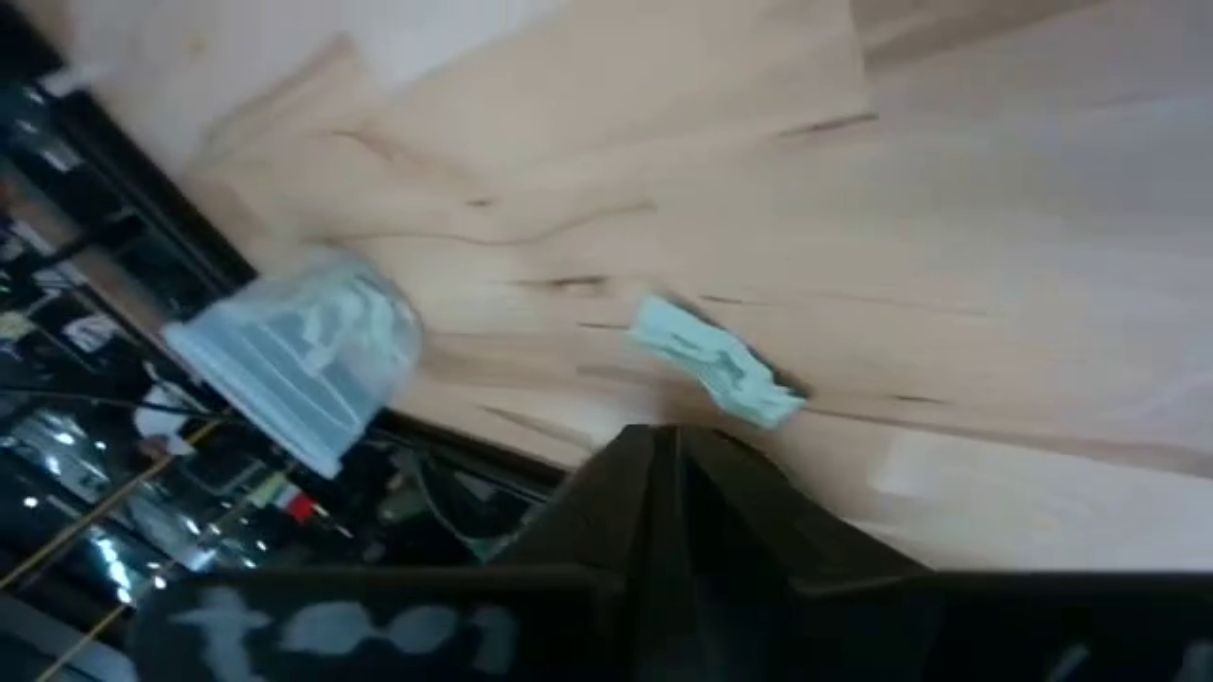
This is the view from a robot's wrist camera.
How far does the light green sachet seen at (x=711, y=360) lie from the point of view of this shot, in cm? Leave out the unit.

19.3

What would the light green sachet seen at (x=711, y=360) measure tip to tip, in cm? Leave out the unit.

5.8

